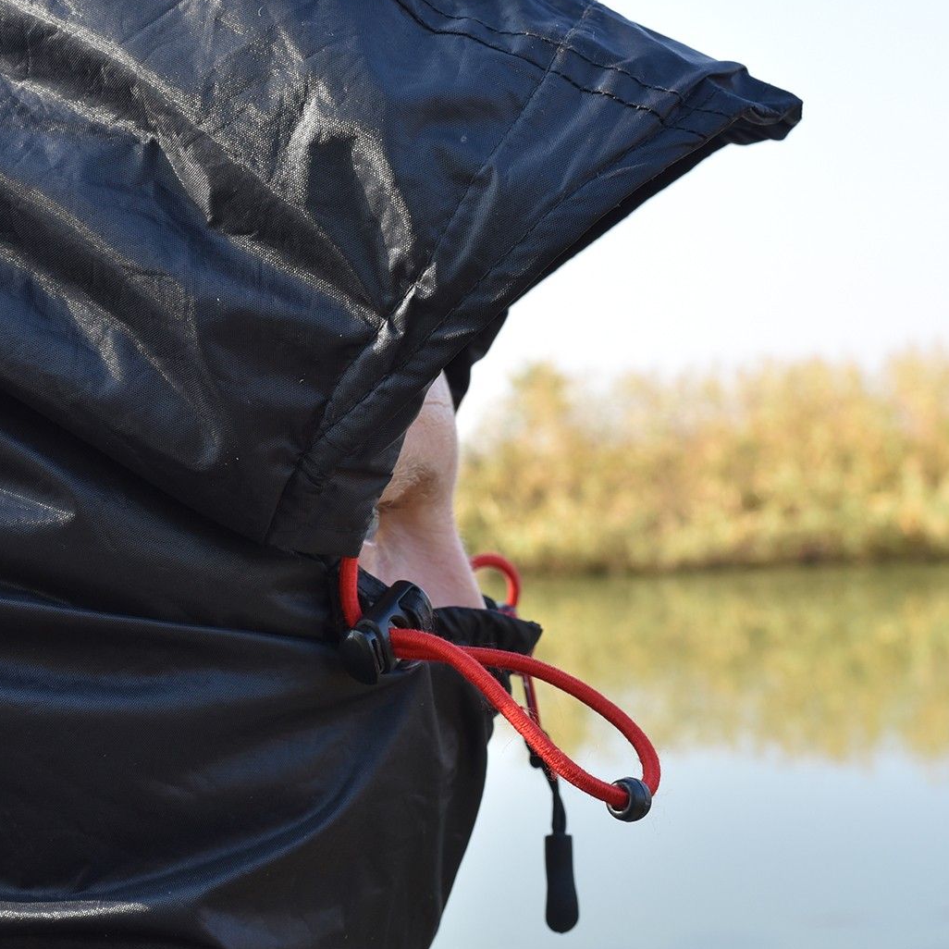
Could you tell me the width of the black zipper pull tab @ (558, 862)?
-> 8 mm
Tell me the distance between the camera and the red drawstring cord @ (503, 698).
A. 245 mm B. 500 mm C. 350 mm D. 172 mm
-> B. 500 mm
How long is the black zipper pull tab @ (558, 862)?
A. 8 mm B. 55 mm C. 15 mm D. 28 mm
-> B. 55 mm
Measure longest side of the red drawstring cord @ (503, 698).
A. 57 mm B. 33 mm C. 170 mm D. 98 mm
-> D. 98 mm
